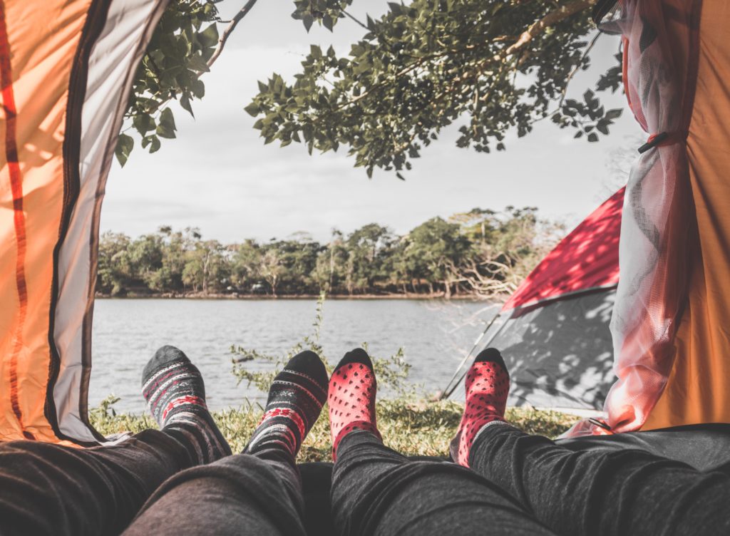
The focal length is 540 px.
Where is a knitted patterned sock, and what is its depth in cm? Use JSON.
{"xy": [481, 400], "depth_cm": 103.0}
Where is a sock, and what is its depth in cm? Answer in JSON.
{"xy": [182, 403], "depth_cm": 97.5}
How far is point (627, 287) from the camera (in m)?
0.91
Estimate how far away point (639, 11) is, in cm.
81.5
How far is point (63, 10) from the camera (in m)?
0.65
